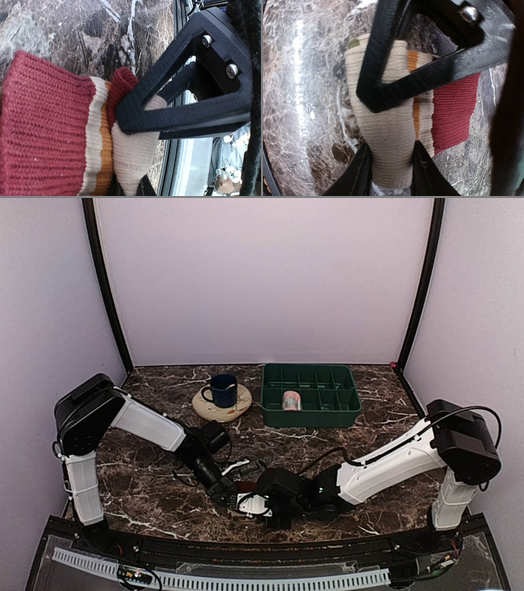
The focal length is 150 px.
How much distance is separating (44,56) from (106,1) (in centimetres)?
6.8

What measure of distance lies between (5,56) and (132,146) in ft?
0.242

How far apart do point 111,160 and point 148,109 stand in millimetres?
34

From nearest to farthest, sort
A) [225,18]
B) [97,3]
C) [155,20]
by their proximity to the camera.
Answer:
[225,18], [97,3], [155,20]

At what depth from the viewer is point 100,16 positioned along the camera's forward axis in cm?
9.3

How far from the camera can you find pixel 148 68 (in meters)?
0.142

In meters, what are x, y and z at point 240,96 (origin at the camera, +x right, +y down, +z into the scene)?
(0.052, -0.001, 0.059)

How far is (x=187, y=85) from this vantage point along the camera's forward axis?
10.6 centimetres

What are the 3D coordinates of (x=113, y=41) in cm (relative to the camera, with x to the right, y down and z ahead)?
(-1.2, -4.0, 10.3)

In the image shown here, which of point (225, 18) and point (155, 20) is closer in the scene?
point (225, 18)

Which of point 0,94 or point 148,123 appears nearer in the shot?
point 0,94

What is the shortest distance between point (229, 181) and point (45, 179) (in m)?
1.035

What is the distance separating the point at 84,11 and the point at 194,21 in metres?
0.066

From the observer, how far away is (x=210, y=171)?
75.1 cm

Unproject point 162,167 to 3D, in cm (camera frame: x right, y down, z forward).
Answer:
(3.6, 7.9, 15.9)

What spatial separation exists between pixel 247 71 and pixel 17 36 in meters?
0.108

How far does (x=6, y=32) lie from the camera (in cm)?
4.6

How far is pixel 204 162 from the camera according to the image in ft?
1.322

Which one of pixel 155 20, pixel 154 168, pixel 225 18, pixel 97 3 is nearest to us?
pixel 225 18

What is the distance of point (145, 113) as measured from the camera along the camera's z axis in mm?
74

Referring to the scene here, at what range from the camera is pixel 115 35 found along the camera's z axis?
0.105m

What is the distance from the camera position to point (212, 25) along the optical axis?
0.222 ft

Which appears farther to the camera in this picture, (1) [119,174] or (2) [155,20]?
(2) [155,20]
